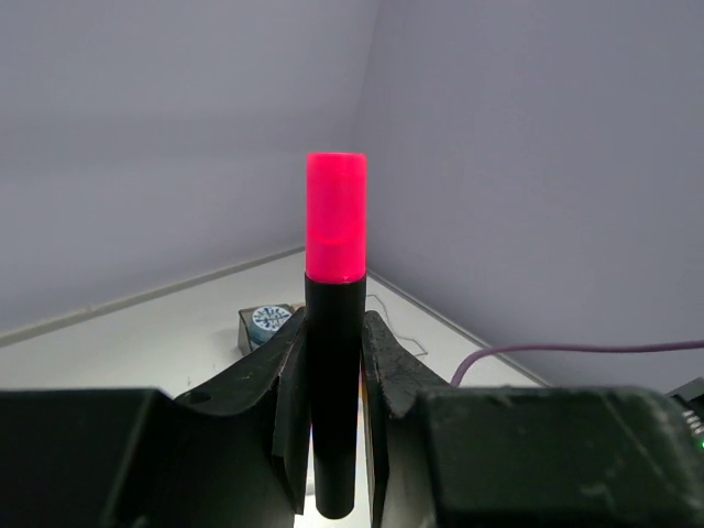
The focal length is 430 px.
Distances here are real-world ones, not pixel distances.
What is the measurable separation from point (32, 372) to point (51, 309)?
5.07 inches

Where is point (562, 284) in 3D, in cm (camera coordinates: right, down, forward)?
(35.6, 2.4, 73.5)

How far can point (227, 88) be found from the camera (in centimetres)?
67.5

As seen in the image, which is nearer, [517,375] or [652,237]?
[652,237]

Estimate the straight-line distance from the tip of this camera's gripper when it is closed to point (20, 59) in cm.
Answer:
54.4

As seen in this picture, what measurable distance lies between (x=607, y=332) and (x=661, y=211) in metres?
0.21

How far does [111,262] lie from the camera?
0.67m

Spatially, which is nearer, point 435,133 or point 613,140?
point 613,140

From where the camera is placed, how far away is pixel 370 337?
112 mm

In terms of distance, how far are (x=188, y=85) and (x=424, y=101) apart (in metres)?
0.42

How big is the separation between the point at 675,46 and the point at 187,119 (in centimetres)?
68.6

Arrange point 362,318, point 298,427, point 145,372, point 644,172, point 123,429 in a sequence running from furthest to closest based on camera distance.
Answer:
point 644,172 → point 145,372 → point 362,318 → point 298,427 → point 123,429

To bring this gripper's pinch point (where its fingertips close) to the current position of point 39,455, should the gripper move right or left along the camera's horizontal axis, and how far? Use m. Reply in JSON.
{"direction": "left", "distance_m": 0.017}

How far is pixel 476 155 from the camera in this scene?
0.77m

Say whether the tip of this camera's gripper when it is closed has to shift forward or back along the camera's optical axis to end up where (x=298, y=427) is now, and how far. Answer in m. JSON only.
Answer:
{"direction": "back", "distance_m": 0.080}

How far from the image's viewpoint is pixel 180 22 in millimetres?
576

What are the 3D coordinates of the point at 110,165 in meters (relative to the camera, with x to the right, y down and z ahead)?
(-0.345, -0.148, 0.601)

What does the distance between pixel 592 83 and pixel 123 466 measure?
0.76 meters

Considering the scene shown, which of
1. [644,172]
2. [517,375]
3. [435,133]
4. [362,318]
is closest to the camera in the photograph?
[362,318]

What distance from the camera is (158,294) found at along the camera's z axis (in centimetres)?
73.7

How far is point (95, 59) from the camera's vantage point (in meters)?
0.52

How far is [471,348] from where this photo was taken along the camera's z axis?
80.1 cm

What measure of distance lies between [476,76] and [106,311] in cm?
72.3

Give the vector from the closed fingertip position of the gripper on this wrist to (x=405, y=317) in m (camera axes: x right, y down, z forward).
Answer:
(0.103, 0.075, 0.687)

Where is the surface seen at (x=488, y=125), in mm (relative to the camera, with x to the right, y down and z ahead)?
(233, -251, 746)

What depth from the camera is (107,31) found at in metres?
0.52

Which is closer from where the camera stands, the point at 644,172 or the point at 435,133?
the point at 644,172
